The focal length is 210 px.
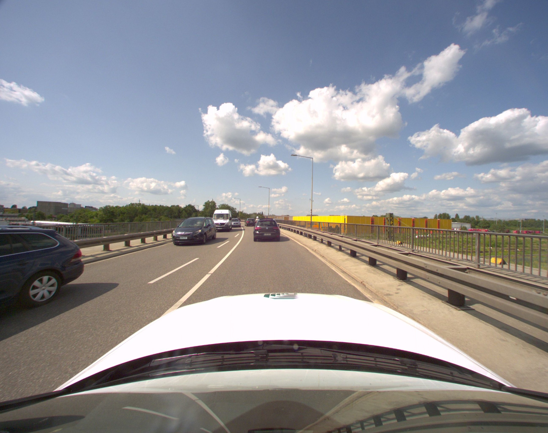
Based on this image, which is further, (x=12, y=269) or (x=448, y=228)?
(x=448, y=228)

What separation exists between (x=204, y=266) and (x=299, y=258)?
3.34 metres

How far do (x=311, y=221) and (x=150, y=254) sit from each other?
16.6m

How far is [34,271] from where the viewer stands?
3640 millimetres

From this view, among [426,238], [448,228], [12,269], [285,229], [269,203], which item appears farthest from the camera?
[269,203]

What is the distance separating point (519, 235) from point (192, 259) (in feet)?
30.2

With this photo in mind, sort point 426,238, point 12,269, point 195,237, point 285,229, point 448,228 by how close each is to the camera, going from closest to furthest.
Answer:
point 12,269
point 448,228
point 426,238
point 195,237
point 285,229

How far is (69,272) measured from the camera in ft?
14.0

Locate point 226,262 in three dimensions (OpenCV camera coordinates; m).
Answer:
(-1.77, 1.57, 7.00)

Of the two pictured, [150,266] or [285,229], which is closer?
[150,266]

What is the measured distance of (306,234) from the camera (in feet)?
49.5

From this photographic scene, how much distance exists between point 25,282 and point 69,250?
844 millimetres

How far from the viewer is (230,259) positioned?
7.51 metres

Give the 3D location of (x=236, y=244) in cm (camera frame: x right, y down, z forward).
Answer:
(-244, 166, 1195)

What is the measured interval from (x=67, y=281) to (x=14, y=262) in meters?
0.95

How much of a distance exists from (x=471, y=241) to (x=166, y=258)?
10.0 m

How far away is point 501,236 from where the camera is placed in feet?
16.4

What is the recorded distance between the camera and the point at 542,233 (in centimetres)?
427

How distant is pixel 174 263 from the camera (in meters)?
7.00

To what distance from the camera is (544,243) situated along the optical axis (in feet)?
13.7

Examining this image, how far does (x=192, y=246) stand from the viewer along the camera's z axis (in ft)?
36.4

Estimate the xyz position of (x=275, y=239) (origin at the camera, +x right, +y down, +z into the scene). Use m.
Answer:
(-0.14, 1.64, 13.89)

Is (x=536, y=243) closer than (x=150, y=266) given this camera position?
Yes
